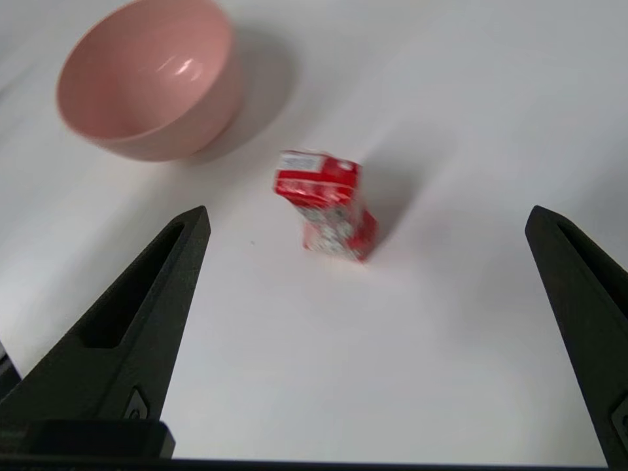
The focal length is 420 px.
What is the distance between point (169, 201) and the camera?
1.201 feet

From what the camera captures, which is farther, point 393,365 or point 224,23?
point 224,23

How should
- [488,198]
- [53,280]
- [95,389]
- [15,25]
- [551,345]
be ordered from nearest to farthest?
[95,389] < [551,345] < [488,198] < [53,280] < [15,25]

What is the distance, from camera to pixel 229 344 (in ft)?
0.990

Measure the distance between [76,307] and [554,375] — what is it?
0.349 metres

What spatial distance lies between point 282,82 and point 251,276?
0.190 m

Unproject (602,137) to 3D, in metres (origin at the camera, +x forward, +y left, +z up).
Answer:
(0.308, -0.216, 0.074)

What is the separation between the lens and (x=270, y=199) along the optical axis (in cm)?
34.4

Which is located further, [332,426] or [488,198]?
[488,198]

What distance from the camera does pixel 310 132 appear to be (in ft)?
1.195

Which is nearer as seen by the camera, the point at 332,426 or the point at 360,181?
the point at 332,426

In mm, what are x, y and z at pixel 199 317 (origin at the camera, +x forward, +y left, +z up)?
(315, 84, -61)

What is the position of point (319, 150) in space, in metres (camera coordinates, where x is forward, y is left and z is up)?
(0.355, -0.005, 0.071)

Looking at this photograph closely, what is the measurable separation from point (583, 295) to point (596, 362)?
0.049ft

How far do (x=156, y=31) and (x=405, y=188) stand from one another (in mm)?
268

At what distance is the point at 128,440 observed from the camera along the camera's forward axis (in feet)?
0.209

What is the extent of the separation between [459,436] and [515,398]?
1.63 inches

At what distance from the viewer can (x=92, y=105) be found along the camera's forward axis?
0.364m

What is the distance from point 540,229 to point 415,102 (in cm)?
26.1

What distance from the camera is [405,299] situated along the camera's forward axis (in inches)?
11.36

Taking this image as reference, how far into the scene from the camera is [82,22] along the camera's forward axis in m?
0.519

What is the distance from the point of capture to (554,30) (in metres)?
0.357

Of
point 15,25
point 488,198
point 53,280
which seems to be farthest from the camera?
point 15,25
